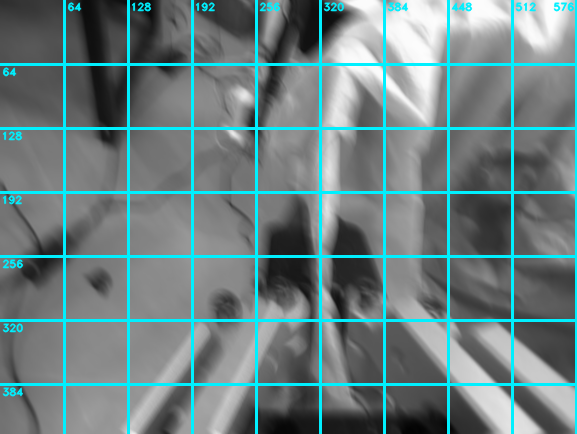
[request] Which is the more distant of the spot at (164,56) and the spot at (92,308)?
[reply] The spot at (164,56)
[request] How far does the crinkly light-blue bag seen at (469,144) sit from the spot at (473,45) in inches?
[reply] ~1.5 in
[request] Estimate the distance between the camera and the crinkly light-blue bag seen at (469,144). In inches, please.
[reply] ~5.9 in
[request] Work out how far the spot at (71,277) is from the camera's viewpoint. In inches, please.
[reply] ~32.1 in
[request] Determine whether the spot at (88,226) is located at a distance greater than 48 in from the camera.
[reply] No
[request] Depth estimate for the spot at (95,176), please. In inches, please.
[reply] ~39.5 in
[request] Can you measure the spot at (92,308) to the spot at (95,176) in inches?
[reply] ~15.3 in
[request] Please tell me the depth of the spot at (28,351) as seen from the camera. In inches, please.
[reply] ~27.6 in
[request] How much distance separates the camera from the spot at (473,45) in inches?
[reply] ~5.0 in
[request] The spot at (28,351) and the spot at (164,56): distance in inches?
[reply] ~45.3 in
